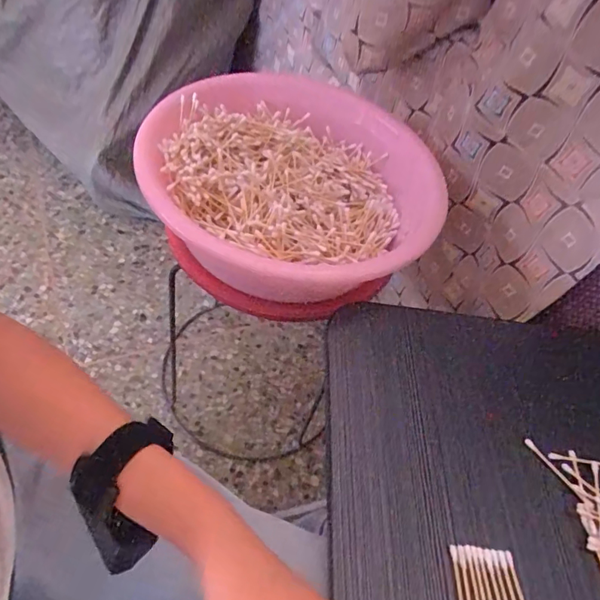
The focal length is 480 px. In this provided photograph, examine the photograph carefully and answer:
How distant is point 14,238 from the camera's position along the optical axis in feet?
3.397

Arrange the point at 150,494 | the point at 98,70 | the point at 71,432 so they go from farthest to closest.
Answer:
1. the point at 98,70
2. the point at 71,432
3. the point at 150,494

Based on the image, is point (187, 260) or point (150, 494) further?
point (187, 260)

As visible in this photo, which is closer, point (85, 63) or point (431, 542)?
point (431, 542)

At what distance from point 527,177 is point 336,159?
0.225 meters

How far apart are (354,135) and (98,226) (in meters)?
0.687

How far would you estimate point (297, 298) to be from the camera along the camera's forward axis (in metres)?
0.521

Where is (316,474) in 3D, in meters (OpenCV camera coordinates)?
(0.030, 0.318, 0.869)

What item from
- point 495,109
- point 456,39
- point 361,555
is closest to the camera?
point 361,555

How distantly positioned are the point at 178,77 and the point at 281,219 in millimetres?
682

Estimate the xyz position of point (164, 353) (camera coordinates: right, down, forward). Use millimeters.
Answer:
(-275, 108, 967)

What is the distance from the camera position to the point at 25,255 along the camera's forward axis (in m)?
1.018

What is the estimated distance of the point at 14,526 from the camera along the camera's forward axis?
353 mm

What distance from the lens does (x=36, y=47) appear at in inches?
39.71

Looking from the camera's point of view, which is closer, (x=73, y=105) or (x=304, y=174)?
(x=304, y=174)

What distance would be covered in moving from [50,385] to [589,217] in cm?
51.1

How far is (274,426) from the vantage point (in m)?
0.915

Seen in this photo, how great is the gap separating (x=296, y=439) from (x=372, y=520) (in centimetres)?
54.9

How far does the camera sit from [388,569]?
346 mm

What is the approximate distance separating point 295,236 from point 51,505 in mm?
324

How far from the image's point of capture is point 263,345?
1.016m

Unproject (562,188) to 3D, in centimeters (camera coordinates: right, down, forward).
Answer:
(28.0, -11.9, 51.0)

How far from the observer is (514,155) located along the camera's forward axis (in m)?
0.531
